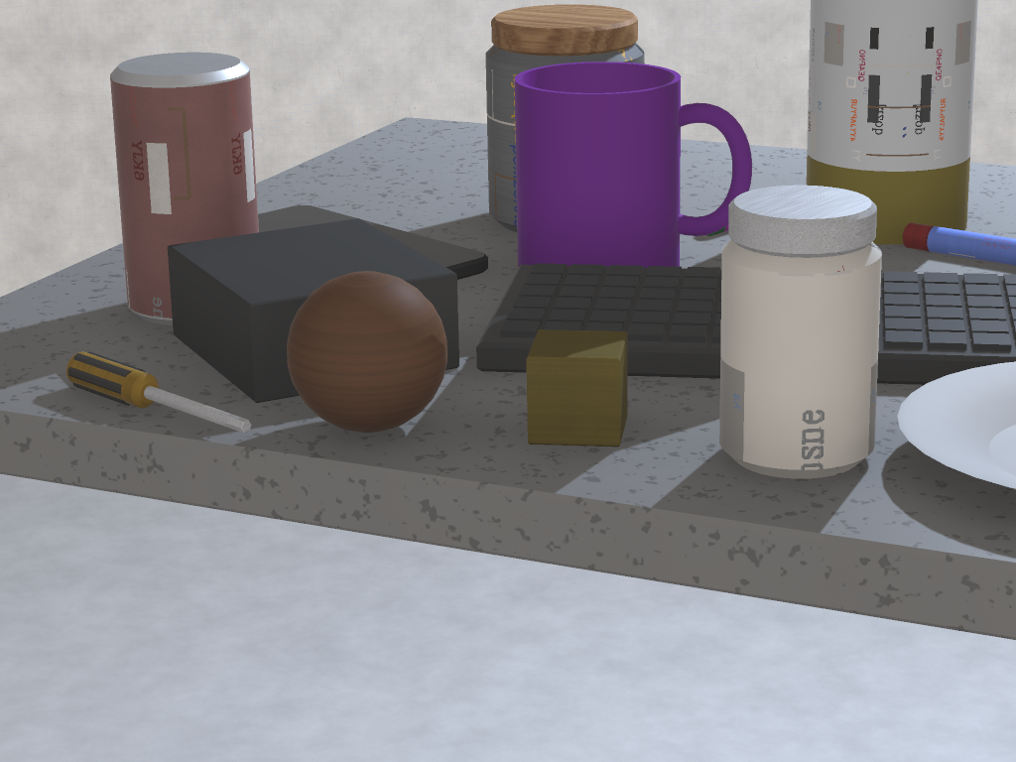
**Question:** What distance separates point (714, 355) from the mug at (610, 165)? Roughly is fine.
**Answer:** Around 157 millimeters.

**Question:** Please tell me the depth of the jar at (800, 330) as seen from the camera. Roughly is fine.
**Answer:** Around 851 millimeters.

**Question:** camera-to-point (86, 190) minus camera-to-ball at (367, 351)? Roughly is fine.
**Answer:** Around 2733 millimeters.

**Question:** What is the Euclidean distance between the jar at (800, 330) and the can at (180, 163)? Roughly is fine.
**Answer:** Around 342 millimeters.

